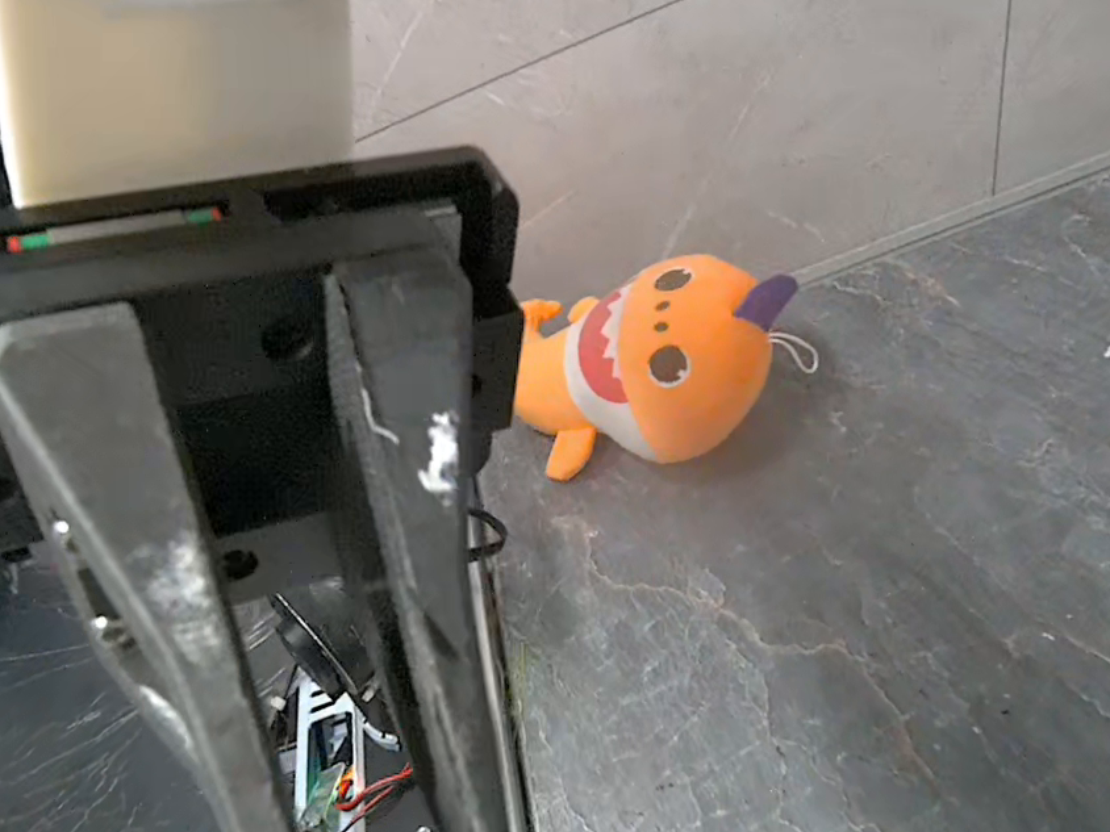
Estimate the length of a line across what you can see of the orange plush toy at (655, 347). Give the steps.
Actual span ≈ 10.9 cm
Endpoints: (643, 271), (675, 461)
Span in pixels = √((675 - 643)² + (461 - 271)²) = 193 px
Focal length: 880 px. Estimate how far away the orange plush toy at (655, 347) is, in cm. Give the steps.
Distance from the camera = focal length · actual span / span in pixels = 880 · 10.9 / 193 = 49.7 cm
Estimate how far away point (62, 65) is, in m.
0.109
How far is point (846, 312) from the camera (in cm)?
60.4
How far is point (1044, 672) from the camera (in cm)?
40.8
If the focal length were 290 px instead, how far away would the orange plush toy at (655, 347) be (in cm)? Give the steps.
Distance from the camera = focal length · actual span / span in pixels = 290 · 10.9 / 193 = 16.4 cm
